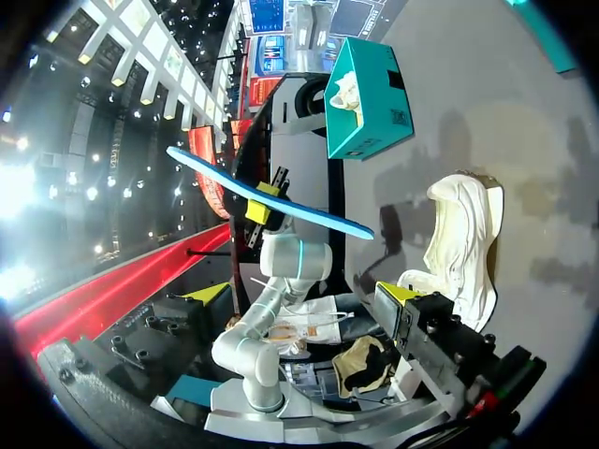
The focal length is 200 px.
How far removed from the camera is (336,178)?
2.788 meters

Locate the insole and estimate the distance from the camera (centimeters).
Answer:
(271, 199), 20.7 centimeters

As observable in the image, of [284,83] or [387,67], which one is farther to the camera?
[284,83]

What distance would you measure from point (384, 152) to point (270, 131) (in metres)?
2.397

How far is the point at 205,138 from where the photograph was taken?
5.557 metres

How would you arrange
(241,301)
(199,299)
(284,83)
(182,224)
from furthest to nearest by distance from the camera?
(182,224), (241,301), (284,83), (199,299)

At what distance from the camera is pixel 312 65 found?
171.04 inches

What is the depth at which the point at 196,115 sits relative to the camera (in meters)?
5.704

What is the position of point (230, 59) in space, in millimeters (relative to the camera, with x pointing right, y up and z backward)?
(-2882, 6147, -5608)

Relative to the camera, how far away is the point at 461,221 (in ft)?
0.730

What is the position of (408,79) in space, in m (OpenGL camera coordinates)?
(0.265, 0.345, -0.365)

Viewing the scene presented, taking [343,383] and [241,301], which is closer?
[343,383]

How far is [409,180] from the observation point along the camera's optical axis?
45.5cm

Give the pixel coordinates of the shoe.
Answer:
[463,233]

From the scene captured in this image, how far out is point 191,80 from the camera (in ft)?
16.156

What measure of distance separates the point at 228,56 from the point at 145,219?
655.5 cm

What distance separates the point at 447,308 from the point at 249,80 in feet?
24.750

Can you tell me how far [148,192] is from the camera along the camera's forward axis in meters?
4.310

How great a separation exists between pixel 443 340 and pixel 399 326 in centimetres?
3.0
